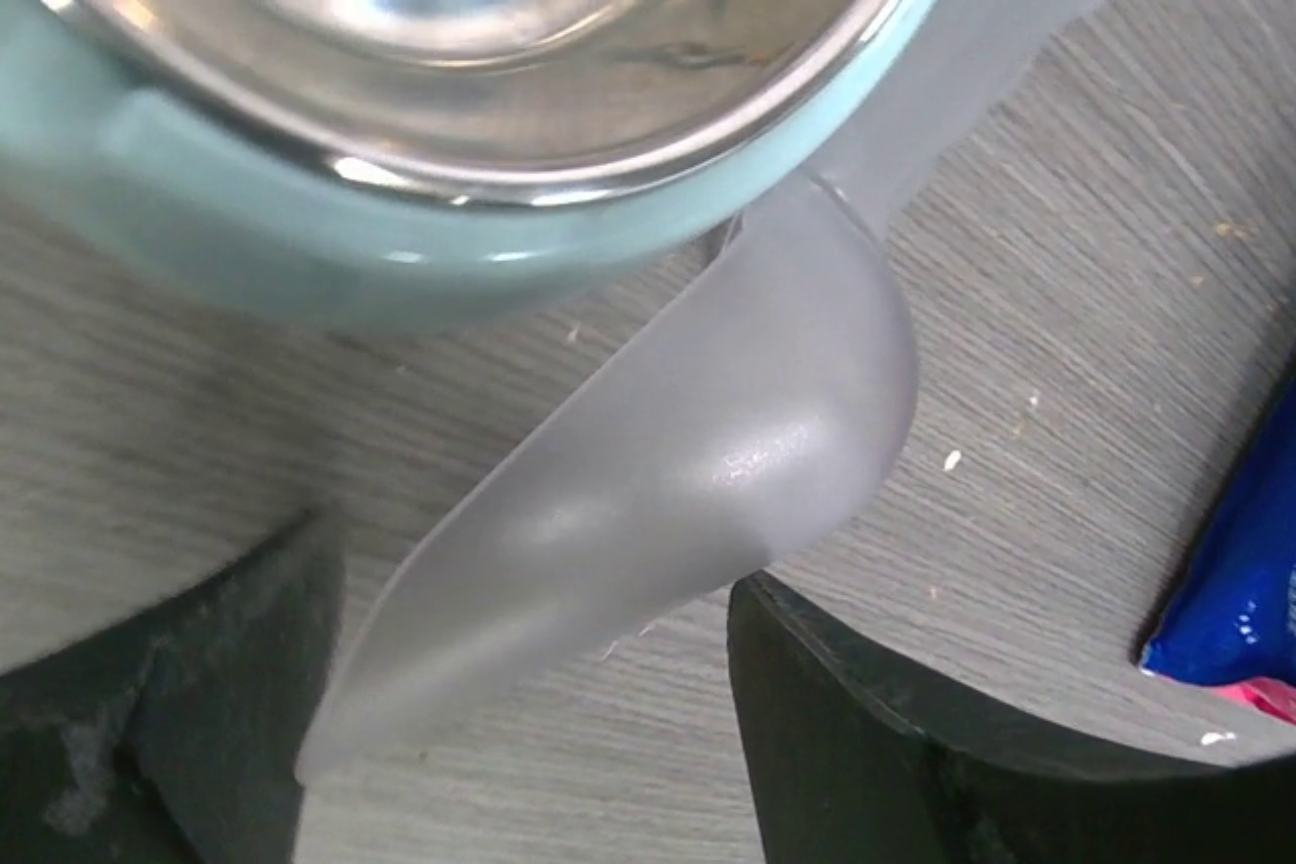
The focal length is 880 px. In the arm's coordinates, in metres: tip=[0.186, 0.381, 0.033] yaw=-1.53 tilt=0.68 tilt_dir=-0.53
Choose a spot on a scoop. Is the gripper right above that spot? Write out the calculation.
Scoop: pixel (721, 443)
Going straight down, the gripper lands at: (521, 579)
Offset right in the picture ≈ 0.038 m
Offset up in the picture ≈ 0.021 m
Picture right, in the arm's axes = (cos(yaw), sin(yaw)) = (cos(-1.53), sin(-1.53)) = (0.041, -0.999)
Picture up, in the arm's axes = (-sin(yaw), cos(yaw)) = (0.999, 0.041)
Move = offset right · picture right + offset up · picture up = 0.038 · (0.041, -0.999) + 0.021 · (0.999, 0.041) = (0.023, -0.037) m
Goal = tip + move = (0.186, 0.381) + (0.023, -0.037) = (0.209, 0.344) m
Distance to move = √(0.023² + (-0.037)²) = 0.044 m
Lined up (within 0.02 m)? 0.044 ≥ 0.02, so no
